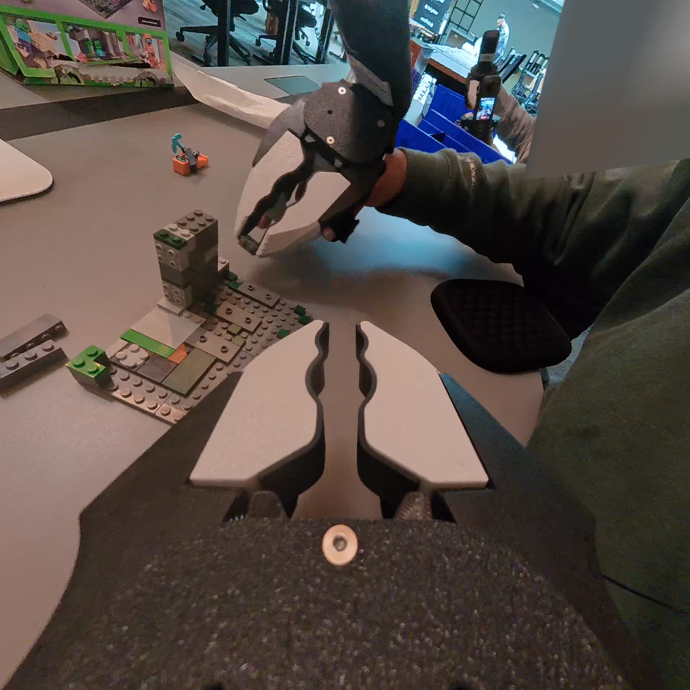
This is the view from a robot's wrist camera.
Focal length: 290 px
### what's the real distance point column 500, row 311 to the grey tower at column 188, row 257
Approx. 32.1 centimetres

### How far does the camera sit from the grey tower at column 188, row 257?
Approx. 18.6 centimetres

### Quick sanity check: the lego build at column 194, row 336 more than 50 centimetres out from the camera? Reply YES or NO.
NO

